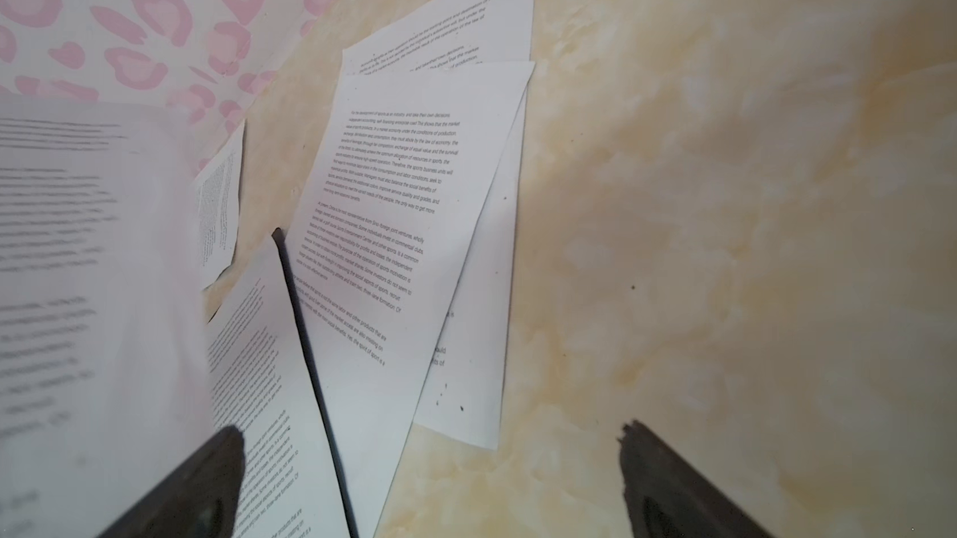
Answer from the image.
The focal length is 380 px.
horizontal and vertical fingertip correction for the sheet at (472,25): right: 35 mm, then up: 85 mm
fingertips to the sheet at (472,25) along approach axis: 246 mm
